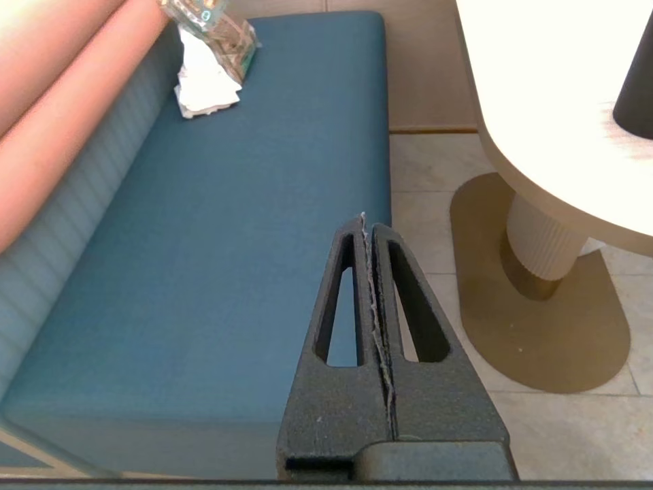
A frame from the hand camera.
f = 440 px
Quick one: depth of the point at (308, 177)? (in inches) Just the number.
32.8
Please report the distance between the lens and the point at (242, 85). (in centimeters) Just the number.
108.1
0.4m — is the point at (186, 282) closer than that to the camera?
No.
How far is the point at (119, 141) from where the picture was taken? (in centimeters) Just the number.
90.0
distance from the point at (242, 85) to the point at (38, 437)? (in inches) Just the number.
32.9
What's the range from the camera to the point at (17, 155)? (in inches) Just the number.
22.7
